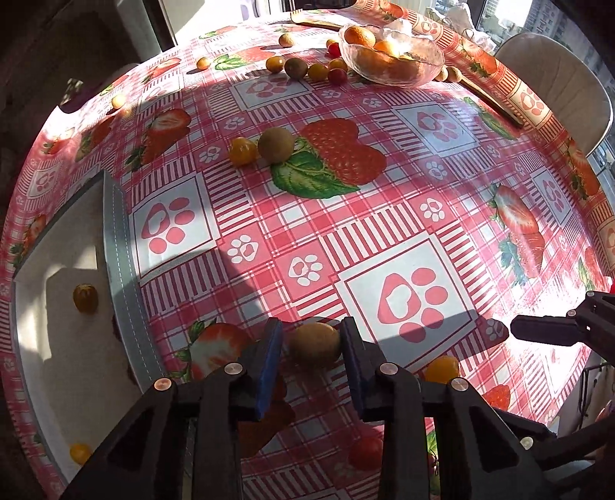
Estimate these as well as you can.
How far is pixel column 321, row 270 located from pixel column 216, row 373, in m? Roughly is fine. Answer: Approximately 0.08 meters
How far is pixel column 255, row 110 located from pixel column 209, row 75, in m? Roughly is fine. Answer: Approximately 0.14 meters
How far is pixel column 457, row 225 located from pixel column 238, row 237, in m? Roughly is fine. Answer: Approximately 0.15 meters
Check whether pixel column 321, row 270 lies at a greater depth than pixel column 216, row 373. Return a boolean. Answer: True
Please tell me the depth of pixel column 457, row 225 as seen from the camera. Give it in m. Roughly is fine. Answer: Approximately 0.15 meters
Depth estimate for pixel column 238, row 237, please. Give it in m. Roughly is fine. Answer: Approximately 0.15 meters
